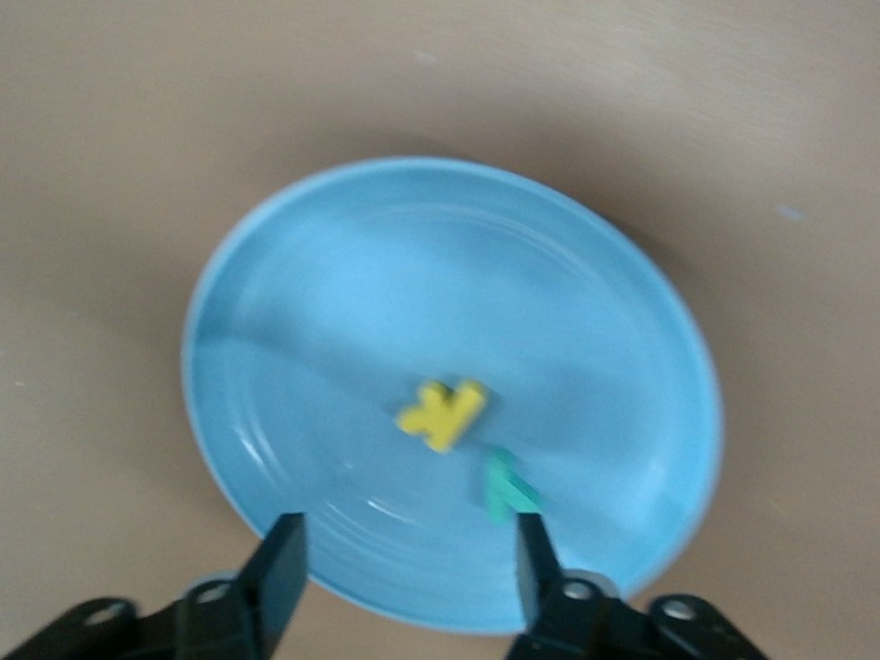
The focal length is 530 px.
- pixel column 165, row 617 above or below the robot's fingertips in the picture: below
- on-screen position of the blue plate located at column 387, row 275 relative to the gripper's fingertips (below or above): above
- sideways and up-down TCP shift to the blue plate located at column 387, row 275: left 0 inches; up 3 inches
